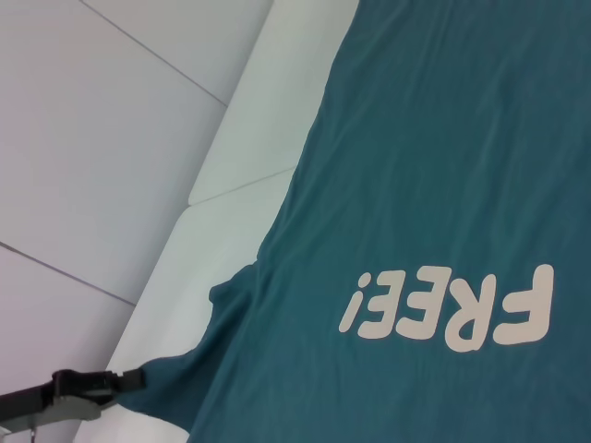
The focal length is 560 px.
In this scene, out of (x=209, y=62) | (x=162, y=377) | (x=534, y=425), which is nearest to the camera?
(x=534, y=425)

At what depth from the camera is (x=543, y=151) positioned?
36.1 cm

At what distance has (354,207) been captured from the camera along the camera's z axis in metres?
0.499

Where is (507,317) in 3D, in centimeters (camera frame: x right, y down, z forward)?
(11.8, 5.3, 32.2)

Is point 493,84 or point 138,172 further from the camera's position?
point 138,172

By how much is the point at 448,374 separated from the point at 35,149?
69.0 cm

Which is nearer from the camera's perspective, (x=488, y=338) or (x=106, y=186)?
(x=488, y=338)

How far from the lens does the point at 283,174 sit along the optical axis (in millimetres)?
661

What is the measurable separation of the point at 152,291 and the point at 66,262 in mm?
135

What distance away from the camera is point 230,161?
828 mm

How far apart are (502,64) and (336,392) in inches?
10.99

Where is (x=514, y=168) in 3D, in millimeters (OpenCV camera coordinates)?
(141, -37, 372)

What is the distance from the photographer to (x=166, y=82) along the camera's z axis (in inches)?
36.28

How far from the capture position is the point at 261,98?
33.54 inches

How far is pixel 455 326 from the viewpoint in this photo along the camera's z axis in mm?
347

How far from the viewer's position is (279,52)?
0.889 metres

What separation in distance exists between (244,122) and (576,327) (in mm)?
654

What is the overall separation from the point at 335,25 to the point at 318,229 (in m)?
0.357

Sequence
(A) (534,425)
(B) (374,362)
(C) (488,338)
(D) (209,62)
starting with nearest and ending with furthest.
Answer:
(A) (534,425), (C) (488,338), (B) (374,362), (D) (209,62)

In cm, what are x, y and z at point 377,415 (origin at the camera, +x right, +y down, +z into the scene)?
(4.9, 12.4, 36.3)

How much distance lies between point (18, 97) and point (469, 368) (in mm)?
729

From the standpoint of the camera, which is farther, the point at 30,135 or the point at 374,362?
the point at 30,135

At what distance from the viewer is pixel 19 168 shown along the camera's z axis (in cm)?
79.3
